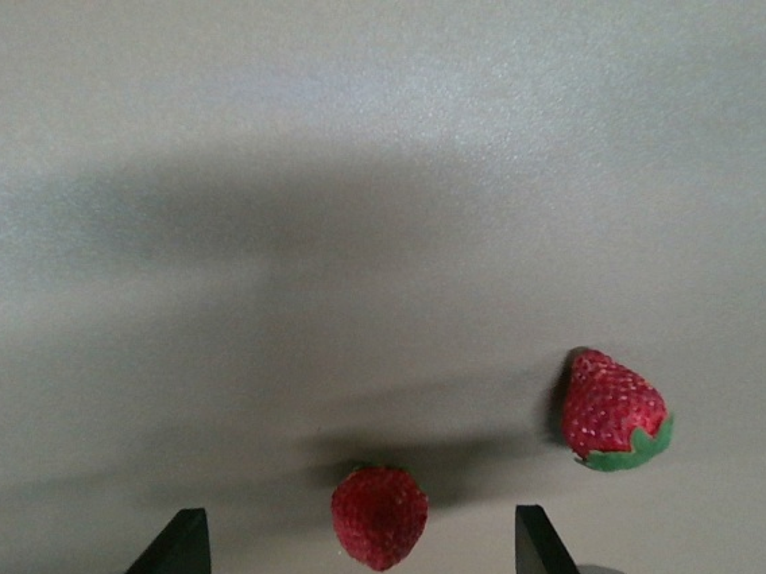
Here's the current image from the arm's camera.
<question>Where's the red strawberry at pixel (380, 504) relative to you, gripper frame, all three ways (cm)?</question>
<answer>0.6 to the right, 0.4 up, 0.0 back</answer>
